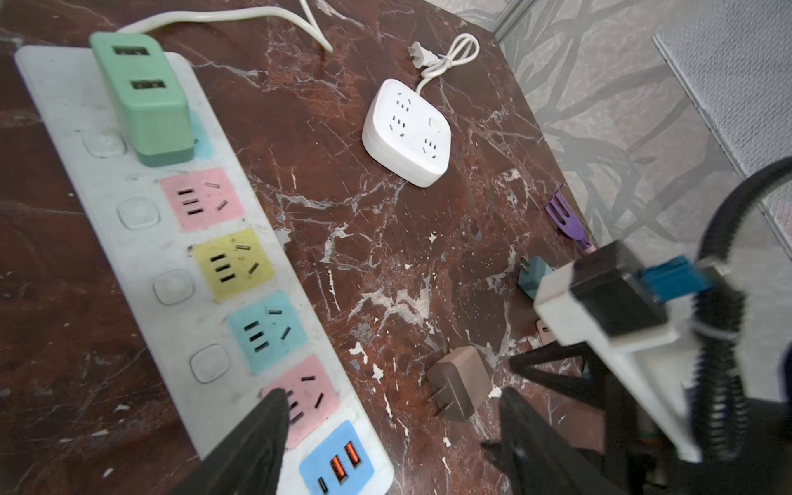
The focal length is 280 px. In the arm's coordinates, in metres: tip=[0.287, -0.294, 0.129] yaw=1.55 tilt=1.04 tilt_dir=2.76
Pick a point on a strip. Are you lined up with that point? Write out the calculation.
Strip: at (141, 257)
Spot straight below the gripper: (312, 403)
Offset right in the picture: about -0.098 m
Offset up in the picture: about 0.064 m
Picture right, in the arm's axes = (cos(yaw), sin(yaw)) = (cos(1.55), sin(1.55)) = (0.021, 1.000)
Picture up, in the arm's axes = (-sin(yaw), cos(yaw)) = (-1.000, 0.021)
Move = offset right * picture right + offset up * picture up = -0.098 * (0.021, 1.000) + 0.064 * (-1.000, 0.021) = (-0.066, -0.097) m
Target = tip + move = (0.287, -0.294) + (-0.066, -0.097) = (0.221, -0.391) m
Distance to move = sqrt((-0.066)^2 + (-0.097)^2) = 0.117 m
Lined up (within 0.02 m)? 0.117 >= 0.02, so no
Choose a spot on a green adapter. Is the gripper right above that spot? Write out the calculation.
Green adapter: at (145, 98)
Spot straight below the gripper: (312, 403)
Offset right in the picture: about -0.107 m
Offset up in the picture: about 0.118 m
Picture right, in the arm's axes = (cos(yaw), sin(yaw)) = (cos(1.55), sin(1.55)) = (0.021, 1.000)
Picture up, in the arm's axes = (-sin(yaw), cos(yaw)) = (-1.000, 0.021)
Move = offset right * picture right + offset up * picture up = -0.107 * (0.021, 1.000) + 0.118 * (-1.000, 0.021) = (-0.120, -0.105) m
Target = tip + move = (0.287, -0.294) + (-0.120, -0.105) = (0.167, -0.399) m
Distance to move = sqrt((-0.120)^2 + (-0.105)^2) = 0.159 m
Lined up (within 0.02 m)? 0.159 >= 0.02, so no
